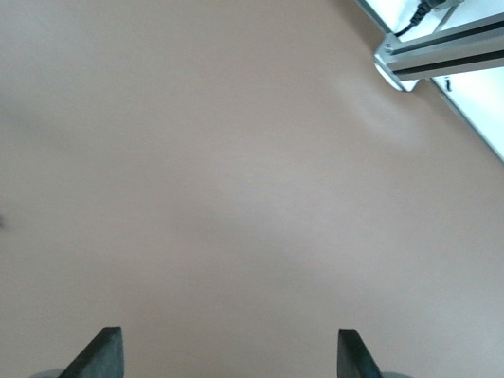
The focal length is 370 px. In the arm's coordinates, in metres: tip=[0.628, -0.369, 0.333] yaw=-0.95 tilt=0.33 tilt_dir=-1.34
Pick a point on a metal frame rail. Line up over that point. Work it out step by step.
Metal frame rail: at (469, 41)
Going straight down, the gripper lands at: (167, 209)
Error right in the picture ≈ 0.305 m
Error up in the picture ≈ 0.185 m
Picture right, in the arm's axes = (cos(yaw), sin(yaw)) = (cos(-0.95), sin(-0.95)) = (0.582, -0.813)
Picture up, in the arm's axes = (-sin(yaw), cos(yaw)) = (0.813, 0.582)
Move = error right × picture right + error up × picture up = 0.305 × (0.582, -0.813) + 0.185 × (0.813, 0.582) = (0.328, -0.140) m
New position = tip + move = (0.628, -0.369) + (0.328, -0.140) = (0.956, -0.509) m
Length of the move = √(0.328² + (-0.140)²) = 0.357 m
Lined up to begin with (within 0.02 m)? 0.357 ≥ 0.02, so no
